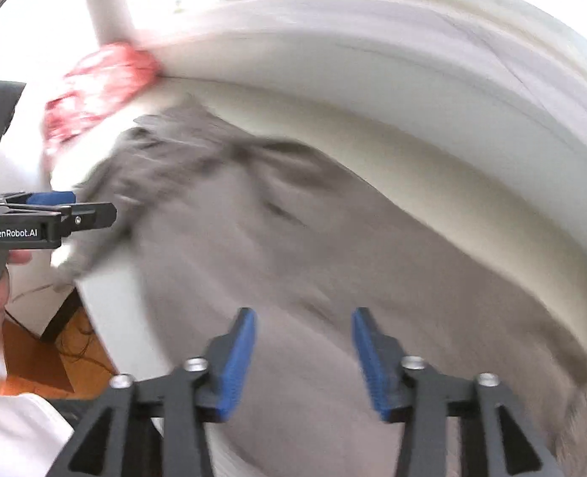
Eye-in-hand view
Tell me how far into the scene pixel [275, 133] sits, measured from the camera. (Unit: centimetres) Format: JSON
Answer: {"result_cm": 34.0}
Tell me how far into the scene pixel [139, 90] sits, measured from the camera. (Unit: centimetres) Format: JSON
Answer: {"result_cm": 54.9}
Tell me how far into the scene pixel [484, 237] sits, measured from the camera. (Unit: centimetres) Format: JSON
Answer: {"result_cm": 23.2}
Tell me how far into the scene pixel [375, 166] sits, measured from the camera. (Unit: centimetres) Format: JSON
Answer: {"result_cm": 29.6}
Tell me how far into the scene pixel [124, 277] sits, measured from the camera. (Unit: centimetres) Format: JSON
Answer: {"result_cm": 22.2}
